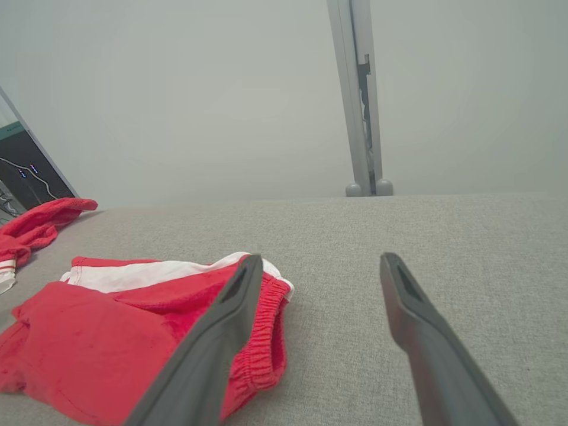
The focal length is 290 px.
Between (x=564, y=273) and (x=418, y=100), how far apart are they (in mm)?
447

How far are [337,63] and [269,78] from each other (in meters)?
0.146

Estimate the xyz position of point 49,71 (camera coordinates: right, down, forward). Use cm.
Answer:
(-59.9, -36.2, 82.4)

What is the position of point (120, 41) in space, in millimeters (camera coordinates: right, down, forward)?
(-361, -379, 710)

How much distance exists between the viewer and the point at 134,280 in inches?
12.10

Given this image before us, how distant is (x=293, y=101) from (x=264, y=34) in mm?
131

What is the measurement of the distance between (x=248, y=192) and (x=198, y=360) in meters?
0.762

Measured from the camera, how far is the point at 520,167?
1.789 feet

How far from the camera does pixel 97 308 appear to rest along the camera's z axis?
0.847ft

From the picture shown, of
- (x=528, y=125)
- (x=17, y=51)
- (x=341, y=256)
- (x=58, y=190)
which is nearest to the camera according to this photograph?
(x=341, y=256)

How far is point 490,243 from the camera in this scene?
0.840 feet

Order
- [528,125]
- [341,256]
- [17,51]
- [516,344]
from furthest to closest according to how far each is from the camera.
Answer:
1. [17,51]
2. [528,125]
3. [341,256]
4. [516,344]

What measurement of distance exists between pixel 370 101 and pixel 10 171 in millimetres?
1912

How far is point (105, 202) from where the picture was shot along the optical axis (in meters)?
1.052

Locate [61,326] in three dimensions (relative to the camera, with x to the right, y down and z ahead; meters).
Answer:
(-0.188, 0.097, 0.257)

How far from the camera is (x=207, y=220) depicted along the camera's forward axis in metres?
0.446

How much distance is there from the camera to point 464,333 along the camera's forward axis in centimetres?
18.8

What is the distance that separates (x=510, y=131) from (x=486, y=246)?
16.05 inches

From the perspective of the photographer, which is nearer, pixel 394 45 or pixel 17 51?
pixel 394 45

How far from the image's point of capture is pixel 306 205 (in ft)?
1.372

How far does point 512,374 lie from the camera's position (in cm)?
15.8

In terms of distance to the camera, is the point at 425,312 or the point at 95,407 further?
the point at 95,407

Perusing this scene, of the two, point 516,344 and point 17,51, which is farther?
point 17,51
